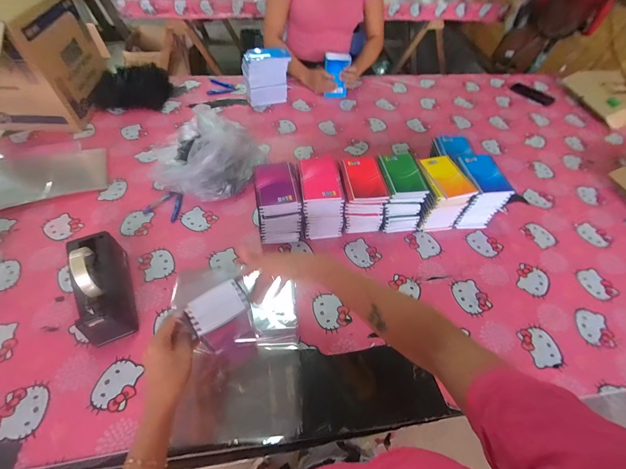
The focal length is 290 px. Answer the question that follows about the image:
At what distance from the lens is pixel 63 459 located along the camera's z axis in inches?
18.10

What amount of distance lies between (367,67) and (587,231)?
1.028 m

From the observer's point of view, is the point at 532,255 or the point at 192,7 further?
the point at 192,7

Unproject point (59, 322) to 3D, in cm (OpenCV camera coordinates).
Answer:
(-51.2, 17.9, 58.8)

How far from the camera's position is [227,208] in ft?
2.583

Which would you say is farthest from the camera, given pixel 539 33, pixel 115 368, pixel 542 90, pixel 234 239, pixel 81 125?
pixel 539 33

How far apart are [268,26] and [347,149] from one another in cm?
66.6

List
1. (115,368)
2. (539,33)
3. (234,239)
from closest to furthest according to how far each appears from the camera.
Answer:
1. (115,368)
2. (234,239)
3. (539,33)

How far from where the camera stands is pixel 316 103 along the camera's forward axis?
1108 mm

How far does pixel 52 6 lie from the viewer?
835mm

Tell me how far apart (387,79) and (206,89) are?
0.753 meters

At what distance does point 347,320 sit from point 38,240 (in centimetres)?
75.2

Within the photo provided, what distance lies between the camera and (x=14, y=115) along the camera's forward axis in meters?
0.911

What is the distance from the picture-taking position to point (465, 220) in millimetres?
764

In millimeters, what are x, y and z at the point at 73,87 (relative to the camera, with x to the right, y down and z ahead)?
(-750, -459, 912)

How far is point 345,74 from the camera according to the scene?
1.086 m

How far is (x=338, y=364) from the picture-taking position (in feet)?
1.876

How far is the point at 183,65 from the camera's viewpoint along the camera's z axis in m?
2.260

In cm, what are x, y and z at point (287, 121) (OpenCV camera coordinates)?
(-9.1, -40.4, 104.0)

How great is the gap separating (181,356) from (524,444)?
407 mm

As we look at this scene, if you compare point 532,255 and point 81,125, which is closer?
point 532,255

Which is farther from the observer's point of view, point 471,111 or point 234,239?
point 471,111

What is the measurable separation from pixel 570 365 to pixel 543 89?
4.203 feet
